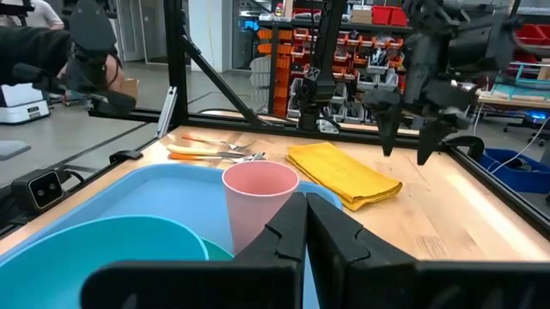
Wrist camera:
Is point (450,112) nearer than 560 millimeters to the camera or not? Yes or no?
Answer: yes
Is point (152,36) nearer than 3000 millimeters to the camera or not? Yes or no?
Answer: no
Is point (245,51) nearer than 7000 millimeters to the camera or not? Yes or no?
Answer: yes
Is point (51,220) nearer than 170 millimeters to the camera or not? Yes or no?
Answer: no
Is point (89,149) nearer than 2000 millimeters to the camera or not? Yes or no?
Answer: no
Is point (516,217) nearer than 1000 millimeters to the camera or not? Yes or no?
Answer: yes
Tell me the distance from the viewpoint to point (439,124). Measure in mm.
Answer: Close to 462 millimeters.
